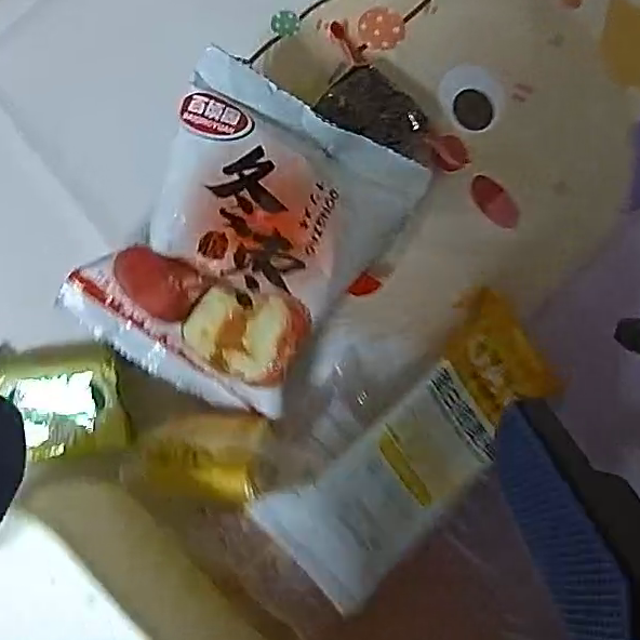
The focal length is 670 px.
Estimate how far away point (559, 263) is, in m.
0.255
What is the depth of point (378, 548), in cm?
19.8
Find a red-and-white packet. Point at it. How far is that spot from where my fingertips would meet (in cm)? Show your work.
Where the fingertips would meet: at (252, 403), depth ≈ 13.1 cm
Red-and-white packet: at (277, 204), depth ≈ 22.2 cm
Forward = object depth - fingertip depth = 22.2 - 13.1 = 9.1 cm
Right of the fingertips ≈ 0.8 cm
Down from the fingertips ≈ -4.3 cm
Total distance = sqrt(forward^2 + right^2 + down^2) = sqrt(9.1^2 + 0.8^2 + (-4.3)^2) = 10.1 cm
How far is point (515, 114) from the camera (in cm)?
26.4
